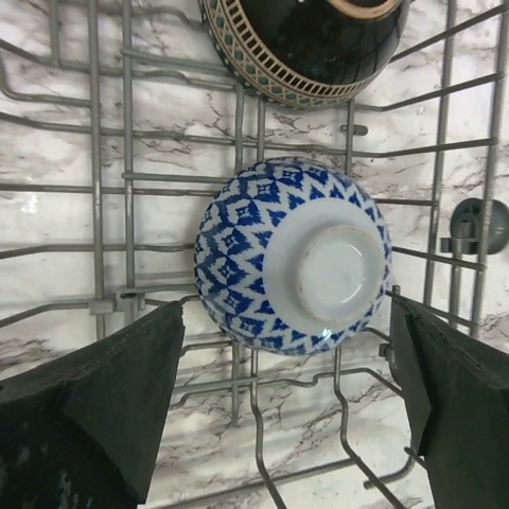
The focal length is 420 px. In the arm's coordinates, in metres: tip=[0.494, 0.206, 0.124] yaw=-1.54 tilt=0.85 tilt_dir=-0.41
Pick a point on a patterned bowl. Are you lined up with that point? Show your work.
Patterned bowl: pixel (293, 244)
Spot straight below the gripper: (245, 287)
Gap right in the image: about 0.021 m
Gap up in the image: about 0.019 m
Image right, in the arm's axes = (cos(yaw), sin(yaw)) = (cos(-1.54), sin(-1.54)) = (0.031, -1.000)
Image up, in the arm's axes = (-sin(yaw), cos(yaw)) = (1.000, 0.031)
Move = gap right * image right + gap up * image up = 0.021 * (0.031, -1.000) + 0.019 * (1.000, 0.031) = (0.020, -0.020) m
Goal = tip + move = (0.494, 0.206) + (0.020, -0.020) = (0.514, 0.186) m
Length of the move = sqrt(0.020^2 + (-0.020)^2) = 0.028 m
Lined up (within 0.02 m)? 0.028 >= 0.02, so no
